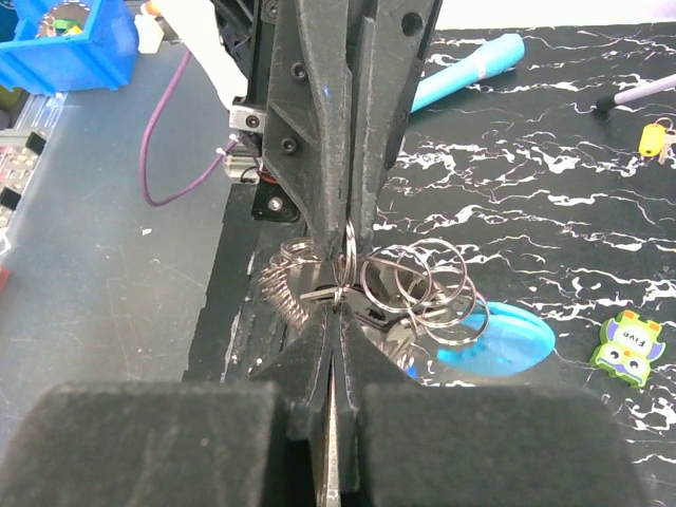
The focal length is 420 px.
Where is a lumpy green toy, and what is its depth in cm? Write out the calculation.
Pixel: (630, 345)
Edges: (615, 376), (642, 320)
Apparent size = √((642 − 615)² + (376 − 320)²) = 62 px
Actual size ≈ 6.7 cm
Depth = focal length × actual size ÷ apparent size = 420 × 6.7 ÷ 62 = 45.4 cm
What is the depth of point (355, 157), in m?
0.128
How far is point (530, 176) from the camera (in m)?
0.529
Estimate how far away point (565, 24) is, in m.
0.600
